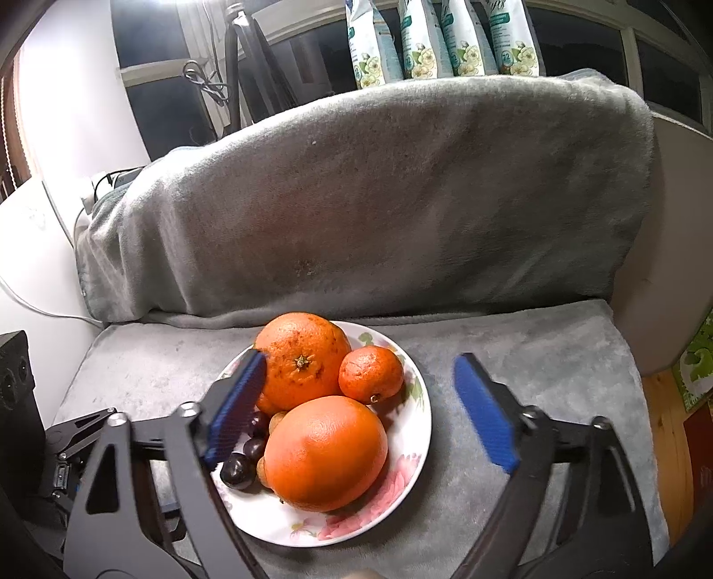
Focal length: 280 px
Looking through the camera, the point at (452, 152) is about 15.4 cm away.
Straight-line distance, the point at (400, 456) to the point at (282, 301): 19.8 cm.
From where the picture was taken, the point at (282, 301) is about 28.3 cm away.
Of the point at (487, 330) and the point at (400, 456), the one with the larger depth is the point at (487, 330).
